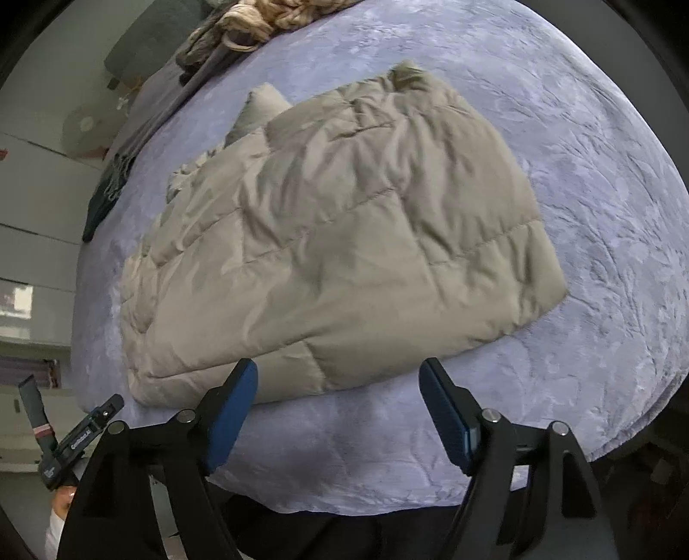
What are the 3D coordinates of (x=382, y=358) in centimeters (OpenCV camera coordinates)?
(2.6, 3.8, 14.8)

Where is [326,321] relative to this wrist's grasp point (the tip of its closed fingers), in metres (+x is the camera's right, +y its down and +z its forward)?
(-0.008, -0.020, 0.025)

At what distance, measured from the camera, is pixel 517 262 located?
125mm

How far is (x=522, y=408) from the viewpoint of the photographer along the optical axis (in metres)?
0.14

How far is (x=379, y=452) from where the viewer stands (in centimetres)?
16.2

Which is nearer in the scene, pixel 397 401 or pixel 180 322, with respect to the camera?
pixel 397 401

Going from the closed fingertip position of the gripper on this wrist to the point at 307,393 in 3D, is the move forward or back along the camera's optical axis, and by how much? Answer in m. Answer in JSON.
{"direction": "forward", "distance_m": 0.044}

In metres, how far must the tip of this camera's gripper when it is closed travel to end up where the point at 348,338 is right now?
0.03

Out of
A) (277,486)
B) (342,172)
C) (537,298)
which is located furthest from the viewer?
(277,486)

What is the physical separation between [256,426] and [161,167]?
23.39 inches

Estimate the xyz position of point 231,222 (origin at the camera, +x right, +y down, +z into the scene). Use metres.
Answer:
(-0.088, -0.058, 0.200)

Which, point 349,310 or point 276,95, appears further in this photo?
point 276,95

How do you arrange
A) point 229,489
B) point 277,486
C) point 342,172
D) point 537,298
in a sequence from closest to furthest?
1. point 537,298
2. point 342,172
3. point 277,486
4. point 229,489

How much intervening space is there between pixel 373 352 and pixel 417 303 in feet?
0.12

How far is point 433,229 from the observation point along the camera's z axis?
13.9cm

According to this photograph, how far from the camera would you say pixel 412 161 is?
147mm

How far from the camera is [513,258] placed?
4.96 inches

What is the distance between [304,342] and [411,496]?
14.5 centimetres

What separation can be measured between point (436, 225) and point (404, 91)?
0.452 ft

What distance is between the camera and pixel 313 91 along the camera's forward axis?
29.1 cm

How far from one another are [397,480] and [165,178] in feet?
2.10

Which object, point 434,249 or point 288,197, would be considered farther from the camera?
point 288,197

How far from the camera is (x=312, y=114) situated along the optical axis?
205 millimetres

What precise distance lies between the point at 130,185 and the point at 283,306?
30.46 inches

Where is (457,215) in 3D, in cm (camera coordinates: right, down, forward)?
(6.8, -4.4, 13.5)

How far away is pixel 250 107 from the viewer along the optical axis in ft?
0.76

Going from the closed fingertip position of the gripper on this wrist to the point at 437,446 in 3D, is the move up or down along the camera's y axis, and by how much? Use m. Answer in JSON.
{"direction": "down", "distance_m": 0.069}
